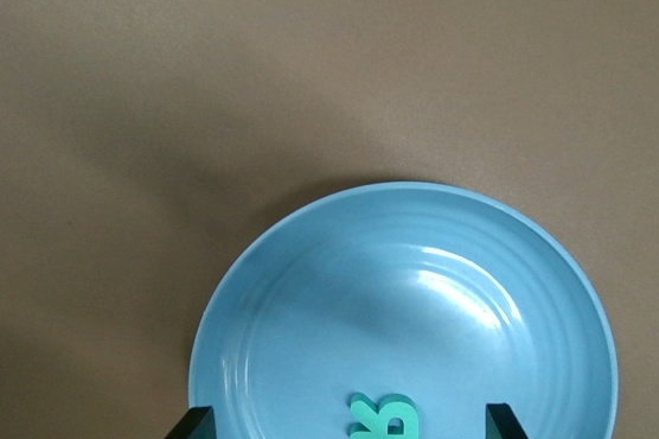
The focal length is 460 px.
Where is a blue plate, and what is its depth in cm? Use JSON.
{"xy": [403, 362], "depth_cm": 22.7}
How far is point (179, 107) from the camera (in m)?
0.214
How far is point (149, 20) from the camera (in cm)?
21.0
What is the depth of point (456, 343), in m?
0.228
